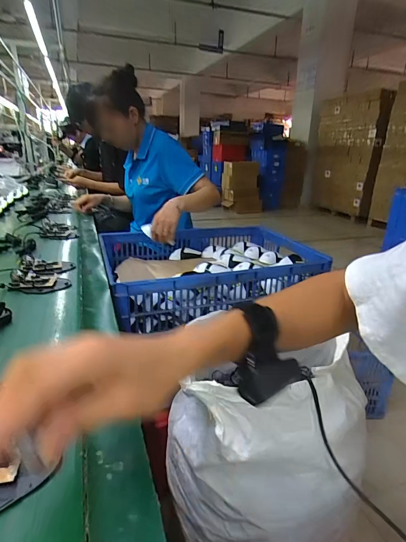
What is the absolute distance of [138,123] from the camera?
1.172 m

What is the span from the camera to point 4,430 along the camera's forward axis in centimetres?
21.3

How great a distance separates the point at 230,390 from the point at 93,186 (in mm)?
1719

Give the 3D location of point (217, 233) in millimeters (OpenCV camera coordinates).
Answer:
(57, -150, 1297)

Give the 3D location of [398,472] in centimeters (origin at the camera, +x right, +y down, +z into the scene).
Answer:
(66.3, 68.2, 110.9)

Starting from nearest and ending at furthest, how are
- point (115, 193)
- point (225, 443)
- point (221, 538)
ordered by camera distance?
point (225, 443)
point (221, 538)
point (115, 193)

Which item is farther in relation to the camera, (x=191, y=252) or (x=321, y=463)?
(x=191, y=252)

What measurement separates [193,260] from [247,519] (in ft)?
2.606

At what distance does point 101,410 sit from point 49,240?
0.806 m

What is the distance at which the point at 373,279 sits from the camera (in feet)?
1.075

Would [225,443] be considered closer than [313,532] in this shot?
Yes

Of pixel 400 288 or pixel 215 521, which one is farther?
pixel 215 521

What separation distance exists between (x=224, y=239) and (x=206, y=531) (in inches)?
40.13

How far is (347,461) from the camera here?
460mm

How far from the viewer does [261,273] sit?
0.873m

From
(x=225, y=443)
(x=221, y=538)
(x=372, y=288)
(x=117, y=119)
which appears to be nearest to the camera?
(x=372, y=288)

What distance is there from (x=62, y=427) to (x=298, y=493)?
370 mm

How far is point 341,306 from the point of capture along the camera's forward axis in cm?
38.6

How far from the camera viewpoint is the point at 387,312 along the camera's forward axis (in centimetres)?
30.8

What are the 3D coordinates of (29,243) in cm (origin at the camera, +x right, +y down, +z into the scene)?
(-45.5, -7.3, 85.8)

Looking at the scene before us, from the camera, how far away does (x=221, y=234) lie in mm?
1310

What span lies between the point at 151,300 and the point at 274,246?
0.618 metres

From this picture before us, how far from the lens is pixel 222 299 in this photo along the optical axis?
0.928m
